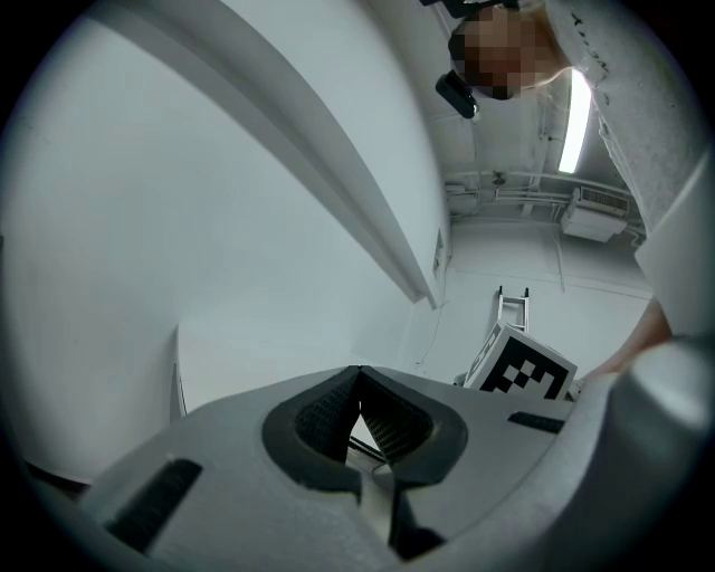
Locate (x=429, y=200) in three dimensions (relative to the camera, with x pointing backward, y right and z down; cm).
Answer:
(-132.5, 62.0, -73.8)

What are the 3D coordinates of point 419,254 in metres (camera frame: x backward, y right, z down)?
(-1.212, 0.456, -0.229)

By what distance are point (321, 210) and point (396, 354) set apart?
4.815 feet

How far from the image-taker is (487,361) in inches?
3.66

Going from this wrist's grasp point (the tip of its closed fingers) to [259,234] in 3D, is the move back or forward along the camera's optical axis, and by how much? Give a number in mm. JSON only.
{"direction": "forward", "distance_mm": 337}

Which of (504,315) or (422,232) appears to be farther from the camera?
(504,315)

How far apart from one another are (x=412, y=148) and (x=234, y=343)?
1.404 m

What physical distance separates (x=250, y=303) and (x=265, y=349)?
0.165 m

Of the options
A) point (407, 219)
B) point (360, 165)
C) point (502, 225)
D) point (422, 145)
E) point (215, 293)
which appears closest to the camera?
point (215, 293)

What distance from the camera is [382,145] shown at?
2.049ft

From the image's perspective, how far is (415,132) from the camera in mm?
940

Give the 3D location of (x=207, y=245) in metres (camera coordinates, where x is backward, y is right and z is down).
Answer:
(-0.332, -0.378, -0.098)

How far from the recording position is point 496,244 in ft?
6.976

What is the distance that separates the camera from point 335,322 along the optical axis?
789 millimetres

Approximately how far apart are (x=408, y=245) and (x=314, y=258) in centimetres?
62.7

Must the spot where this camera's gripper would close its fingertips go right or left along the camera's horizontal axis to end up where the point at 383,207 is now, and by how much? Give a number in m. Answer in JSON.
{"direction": "right", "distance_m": 0.111}

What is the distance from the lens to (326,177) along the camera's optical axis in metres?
0.616

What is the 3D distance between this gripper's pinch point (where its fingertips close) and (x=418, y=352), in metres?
2.184

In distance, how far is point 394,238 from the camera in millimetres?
995

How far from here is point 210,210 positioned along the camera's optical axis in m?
0.322

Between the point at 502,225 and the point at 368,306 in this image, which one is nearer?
the point at 368,306

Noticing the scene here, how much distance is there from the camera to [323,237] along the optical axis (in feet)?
2.160

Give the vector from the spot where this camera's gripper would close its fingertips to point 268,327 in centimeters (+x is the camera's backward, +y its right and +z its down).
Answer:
(-39.6, -30.3, 8.9)

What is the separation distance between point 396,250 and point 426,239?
1.260 ft

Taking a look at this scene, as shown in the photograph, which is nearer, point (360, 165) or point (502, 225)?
point (360, 165)

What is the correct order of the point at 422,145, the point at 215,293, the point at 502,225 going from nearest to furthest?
the point at 215,293, the point at 422,145, the point at 502,225

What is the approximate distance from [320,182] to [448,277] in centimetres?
232.4
